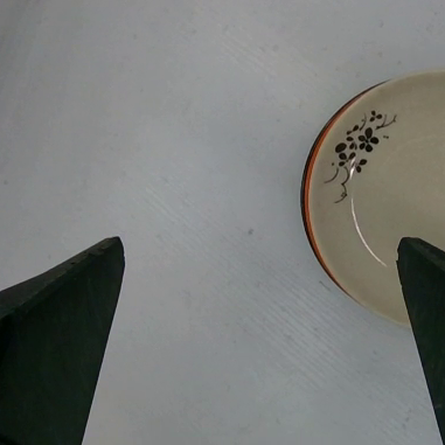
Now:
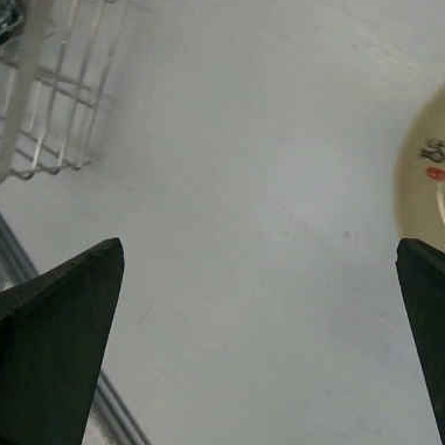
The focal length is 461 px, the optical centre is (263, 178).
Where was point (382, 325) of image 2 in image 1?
[287, 321]
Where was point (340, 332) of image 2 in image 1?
[245, 331]
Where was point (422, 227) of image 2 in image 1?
[334, 226]
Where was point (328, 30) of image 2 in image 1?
[237, 32]
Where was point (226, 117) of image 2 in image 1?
[124, 112]
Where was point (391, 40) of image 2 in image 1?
[299, 47]
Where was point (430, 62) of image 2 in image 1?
[334, 71]
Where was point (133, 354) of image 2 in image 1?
hidden
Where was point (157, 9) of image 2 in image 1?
out of view
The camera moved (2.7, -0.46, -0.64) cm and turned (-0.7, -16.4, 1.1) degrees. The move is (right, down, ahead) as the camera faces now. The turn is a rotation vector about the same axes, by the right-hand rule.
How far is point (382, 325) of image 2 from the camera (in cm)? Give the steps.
In image 1: (287, 321)
Lens distortion: small
Corrected for the turn = (287, 321) rotated by (0.7, 16.4, -1.1) degrees = (428, 321)
Disparity in x = 428 − 382 = 46 px
Pixels from centre = 428 − 263 = 165 px
Depth = (focal length × move right − pixels from centre × move ahead) / disparity = (461 × 2.7 − 165 × (-0.64)) / 46 = (1244.7 − (-105.6)) / 46 = 1350.3 / 46 = 29.4 cm
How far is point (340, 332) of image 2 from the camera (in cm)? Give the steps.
In image 1: (245, 331)
Lens distortion: small
Corrected for the turn = (245, 331) rotated by (0.7, 16.4, -1.1) degrees = (382, 328)
Disparity in x = 382 − 340 = 42 px
Pixels from centre = 382 − 263 = 119 px
Depth = (focal length × move right − pixels from centre × move ahead) / disparity = (461 × 2.7 − 119 × (-0.64)) / 42 = (1244.7 − (-76.16)) / 42 = 1320.86 / 42 = 31.4 cm
